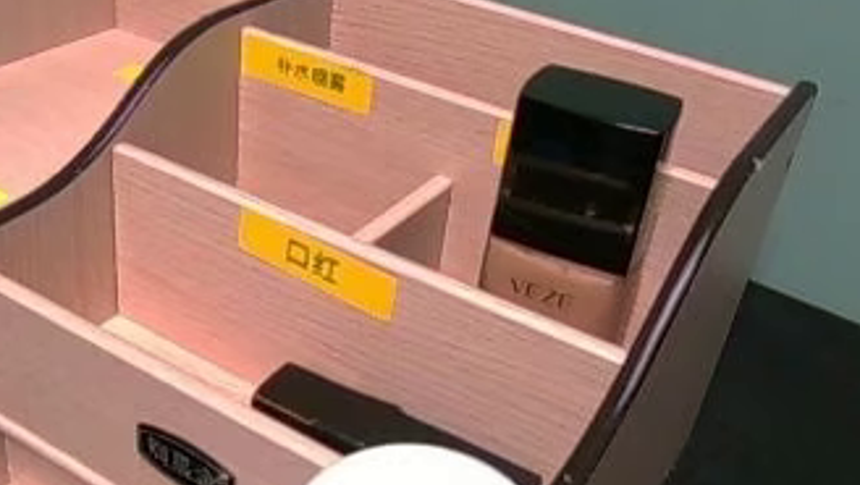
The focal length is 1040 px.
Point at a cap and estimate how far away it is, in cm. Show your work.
Location: (591, 135)
Opposite edges: (552, 252), (608, 80)
Apparent size = sqrt((608 - 552)^2 + (252 - 80)^2) = 181 px
Physical size ≈ 4.5 cm
Distance from the camera = focal length * physical size / apparent size = 1040 * 4.5 / 181 = 25.9 cm
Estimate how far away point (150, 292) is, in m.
0.32
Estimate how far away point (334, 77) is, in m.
0.32
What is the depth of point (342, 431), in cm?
26.5
